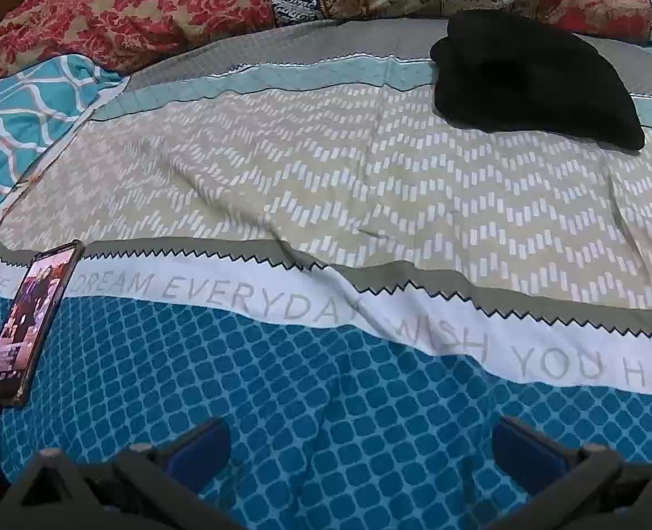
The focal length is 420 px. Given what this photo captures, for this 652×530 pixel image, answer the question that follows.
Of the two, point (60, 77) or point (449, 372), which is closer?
point (449, 372)

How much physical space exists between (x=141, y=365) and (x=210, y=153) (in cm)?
21.2

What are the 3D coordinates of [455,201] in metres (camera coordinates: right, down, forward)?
(0.090, -0.047, 0.286)

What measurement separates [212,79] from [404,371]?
1.616 ft

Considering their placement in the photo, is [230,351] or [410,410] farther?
[230,351]

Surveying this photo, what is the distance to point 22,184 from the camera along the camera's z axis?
1.533 feet

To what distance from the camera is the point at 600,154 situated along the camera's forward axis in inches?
12.18

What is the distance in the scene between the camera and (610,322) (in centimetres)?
20.1

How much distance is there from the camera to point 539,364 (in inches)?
7.72

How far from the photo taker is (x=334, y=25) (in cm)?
58.6

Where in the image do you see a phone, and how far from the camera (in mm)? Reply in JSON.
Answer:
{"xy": [33, 323], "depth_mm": 275}

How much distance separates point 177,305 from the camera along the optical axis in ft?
0.830

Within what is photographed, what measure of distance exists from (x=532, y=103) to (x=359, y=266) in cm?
22.9

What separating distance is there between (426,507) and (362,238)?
0.562 ft

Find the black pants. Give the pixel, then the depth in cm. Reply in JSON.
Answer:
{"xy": [535, 79], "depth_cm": 31.8}

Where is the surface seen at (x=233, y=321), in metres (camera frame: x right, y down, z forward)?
(-0.054, 0.032, 0.239)

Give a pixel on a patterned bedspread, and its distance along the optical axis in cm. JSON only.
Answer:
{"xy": [356, 218], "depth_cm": 28.4}

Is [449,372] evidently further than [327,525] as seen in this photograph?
Yes

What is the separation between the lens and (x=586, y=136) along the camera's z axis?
1.073ft

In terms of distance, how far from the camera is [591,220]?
0.856ft
